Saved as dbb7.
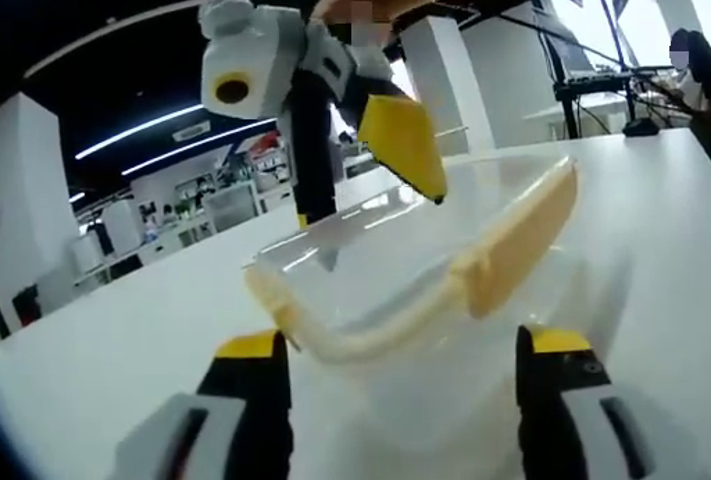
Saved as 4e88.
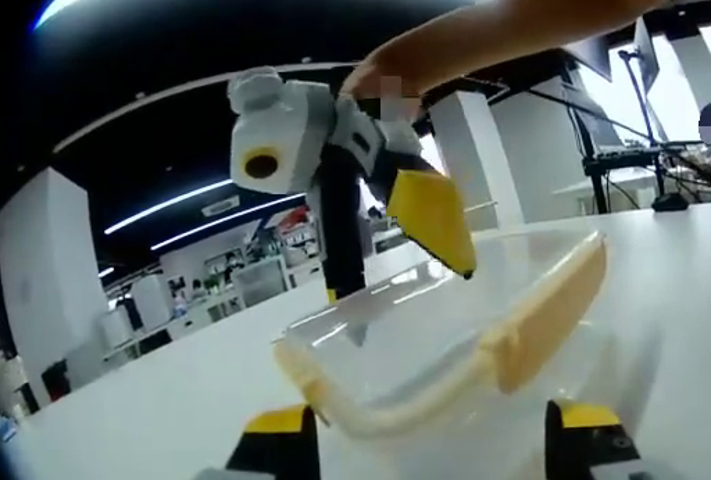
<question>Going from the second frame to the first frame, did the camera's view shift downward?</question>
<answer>Yes</answer>
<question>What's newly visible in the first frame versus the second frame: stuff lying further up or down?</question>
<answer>Down</answer>
